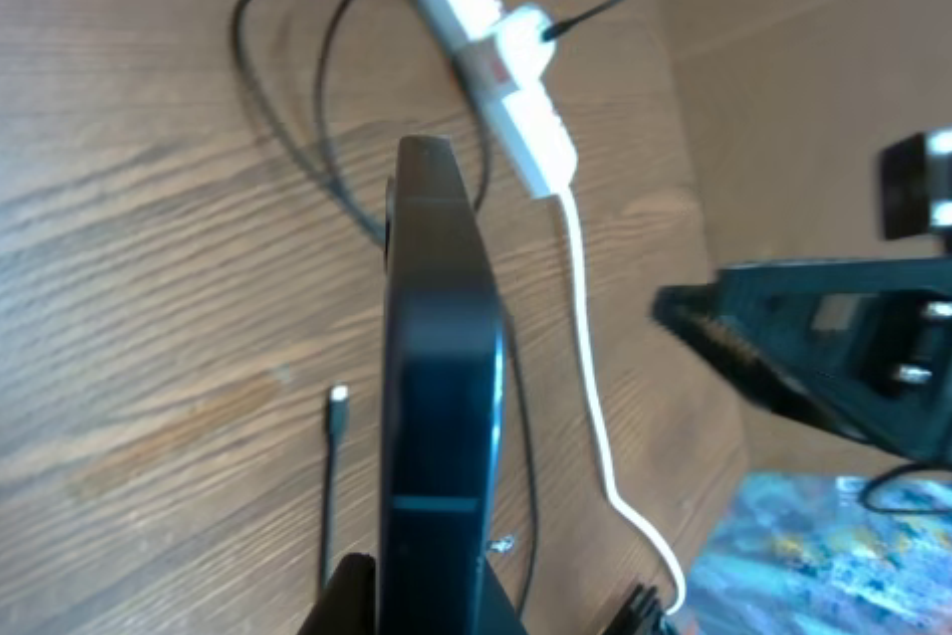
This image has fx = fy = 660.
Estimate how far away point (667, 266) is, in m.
0.794
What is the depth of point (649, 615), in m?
0.632
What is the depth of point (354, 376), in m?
0.416
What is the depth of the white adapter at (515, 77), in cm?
49.9
